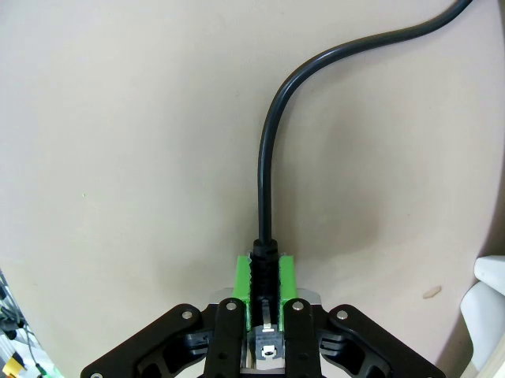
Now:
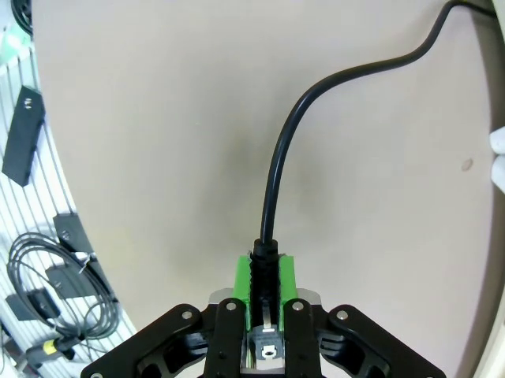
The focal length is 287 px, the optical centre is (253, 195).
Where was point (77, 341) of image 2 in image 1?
[17, 327]
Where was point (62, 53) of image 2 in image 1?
out of view
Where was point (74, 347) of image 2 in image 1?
[16, 330]
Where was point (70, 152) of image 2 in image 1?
out of view
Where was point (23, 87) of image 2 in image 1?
out of view
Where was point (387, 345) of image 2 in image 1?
on the gripper
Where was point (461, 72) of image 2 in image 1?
[465, 180]
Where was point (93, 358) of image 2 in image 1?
[34, 342]
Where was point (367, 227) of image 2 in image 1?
hidden
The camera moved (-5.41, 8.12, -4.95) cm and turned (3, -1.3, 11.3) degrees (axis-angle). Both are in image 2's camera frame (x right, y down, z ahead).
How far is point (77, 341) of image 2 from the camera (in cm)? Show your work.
In image 1: (17, 327)
Lens distortion: too large to triangulate
Depth ≈ 42.1 cm
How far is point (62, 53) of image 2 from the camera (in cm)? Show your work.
In image 1: out of view, so can't triangulate
Depth ≈ 18.0 cm
